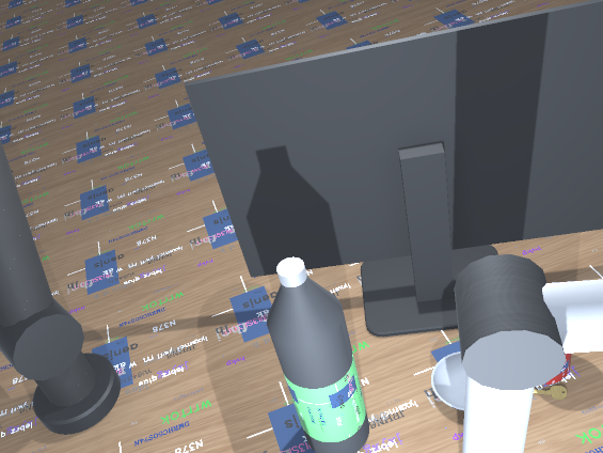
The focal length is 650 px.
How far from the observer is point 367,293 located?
1.053 meters

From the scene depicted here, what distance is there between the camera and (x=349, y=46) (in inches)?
69.31

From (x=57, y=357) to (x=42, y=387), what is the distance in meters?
0.089

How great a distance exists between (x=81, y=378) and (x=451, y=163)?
61.8 cm

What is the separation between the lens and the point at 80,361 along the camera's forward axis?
3.109 feet

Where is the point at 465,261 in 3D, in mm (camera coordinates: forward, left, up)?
(1066, -263, -56)

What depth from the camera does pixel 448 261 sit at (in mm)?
964

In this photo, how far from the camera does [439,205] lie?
897 mm

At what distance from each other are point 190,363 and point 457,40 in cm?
61.5

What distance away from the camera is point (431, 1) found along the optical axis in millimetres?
1864

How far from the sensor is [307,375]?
2.426 ft

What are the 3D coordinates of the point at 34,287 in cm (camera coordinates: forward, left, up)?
(84.1, 35.5, -8.2)

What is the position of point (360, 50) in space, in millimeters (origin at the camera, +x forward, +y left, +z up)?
(781, -69, 207)

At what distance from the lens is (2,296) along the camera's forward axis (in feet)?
2.695

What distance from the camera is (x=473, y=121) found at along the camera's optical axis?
0.844 m

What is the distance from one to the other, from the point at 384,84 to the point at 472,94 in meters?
0.108
